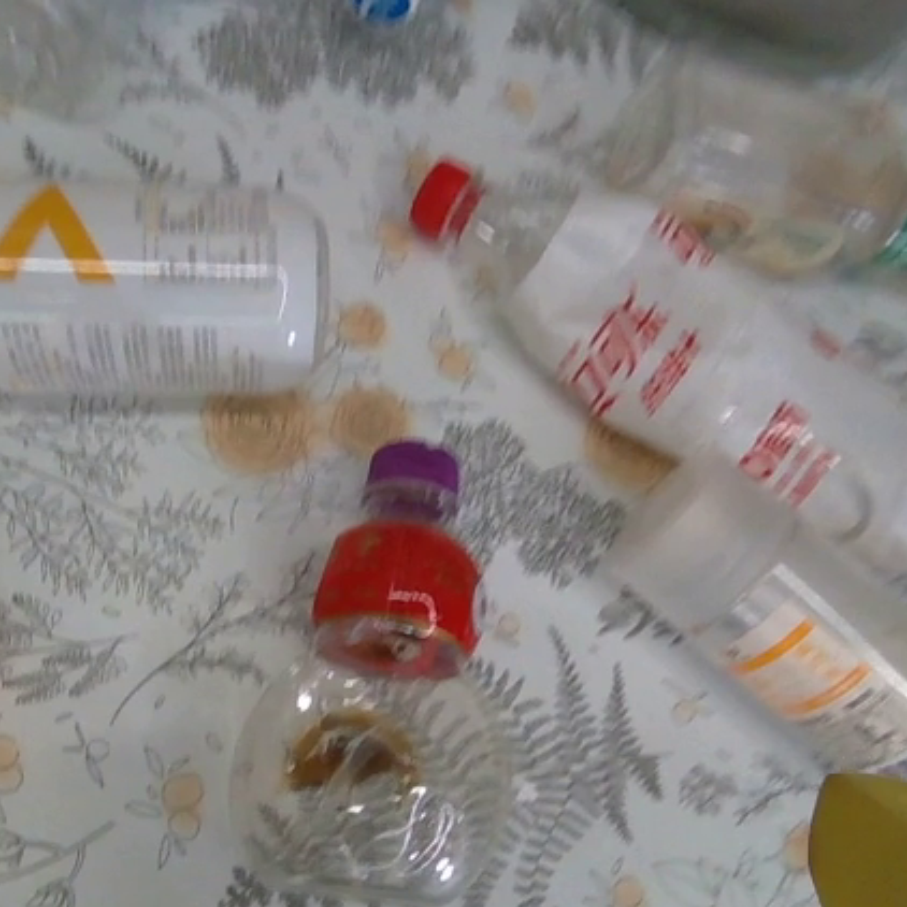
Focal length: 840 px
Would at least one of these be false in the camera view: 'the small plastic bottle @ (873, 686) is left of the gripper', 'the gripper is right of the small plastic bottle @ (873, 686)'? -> yes
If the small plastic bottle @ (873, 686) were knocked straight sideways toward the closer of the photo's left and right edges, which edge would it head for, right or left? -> right
